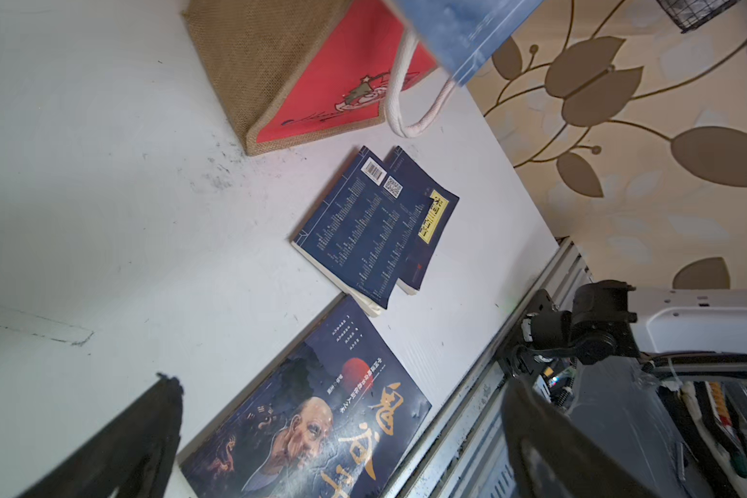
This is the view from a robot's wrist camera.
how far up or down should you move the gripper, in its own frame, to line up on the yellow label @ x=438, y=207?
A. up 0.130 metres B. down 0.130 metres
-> B
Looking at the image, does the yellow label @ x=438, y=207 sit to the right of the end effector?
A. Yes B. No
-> A
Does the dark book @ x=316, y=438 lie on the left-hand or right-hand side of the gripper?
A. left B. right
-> A
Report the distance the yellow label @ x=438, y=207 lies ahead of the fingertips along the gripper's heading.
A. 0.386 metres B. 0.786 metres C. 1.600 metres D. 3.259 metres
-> A
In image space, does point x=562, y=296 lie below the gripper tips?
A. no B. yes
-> A
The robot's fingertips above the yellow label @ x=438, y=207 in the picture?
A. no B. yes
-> A
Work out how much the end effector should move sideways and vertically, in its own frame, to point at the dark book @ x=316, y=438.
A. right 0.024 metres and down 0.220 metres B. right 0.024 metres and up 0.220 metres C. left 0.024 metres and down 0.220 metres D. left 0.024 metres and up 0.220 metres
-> C
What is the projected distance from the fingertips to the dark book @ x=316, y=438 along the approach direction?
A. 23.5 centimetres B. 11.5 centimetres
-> B
